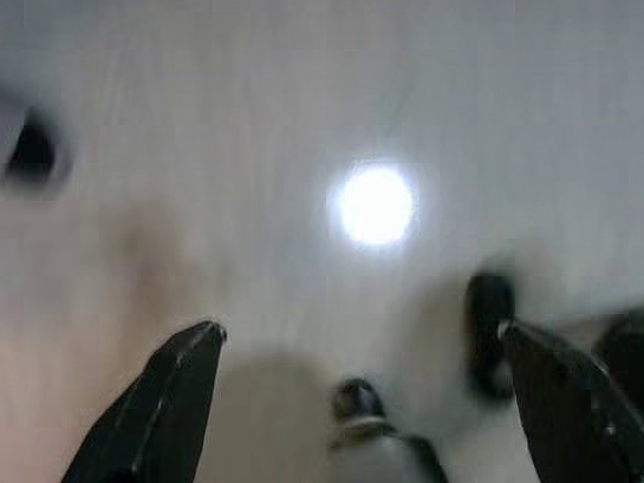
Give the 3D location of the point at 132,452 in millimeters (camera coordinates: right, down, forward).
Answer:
(-27, 30, 67)

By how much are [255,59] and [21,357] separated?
494 mm

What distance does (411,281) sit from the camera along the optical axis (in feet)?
2.191

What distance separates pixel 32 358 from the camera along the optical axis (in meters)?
0.615

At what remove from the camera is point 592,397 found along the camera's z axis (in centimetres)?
7.6

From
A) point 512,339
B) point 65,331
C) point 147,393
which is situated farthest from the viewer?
point 65,331

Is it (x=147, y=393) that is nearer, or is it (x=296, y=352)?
(x=147, y=393)

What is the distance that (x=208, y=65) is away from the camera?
651 mm

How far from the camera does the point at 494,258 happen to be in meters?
0.682

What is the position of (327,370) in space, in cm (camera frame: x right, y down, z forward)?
(0.8, 17.6, 65.2)

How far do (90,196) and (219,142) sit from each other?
18.0cm

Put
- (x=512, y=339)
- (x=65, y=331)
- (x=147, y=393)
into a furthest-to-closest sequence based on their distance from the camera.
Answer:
(x=65, y=331)
(x=512, y=339)
(x=147, y=393)

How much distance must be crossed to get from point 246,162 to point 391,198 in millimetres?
203

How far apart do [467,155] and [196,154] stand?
1.225ft

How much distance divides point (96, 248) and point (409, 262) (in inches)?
16.37

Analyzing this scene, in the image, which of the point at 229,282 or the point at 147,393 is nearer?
the point at 147,393

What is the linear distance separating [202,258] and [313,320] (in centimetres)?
17.0

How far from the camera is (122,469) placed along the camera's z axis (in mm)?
65

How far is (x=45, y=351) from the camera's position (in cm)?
61.6

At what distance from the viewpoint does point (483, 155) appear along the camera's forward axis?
684mm

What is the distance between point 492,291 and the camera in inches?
25.91

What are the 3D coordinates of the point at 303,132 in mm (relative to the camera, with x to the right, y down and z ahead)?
(-26, -147, 656)

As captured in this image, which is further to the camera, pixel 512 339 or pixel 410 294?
pixel 410 294
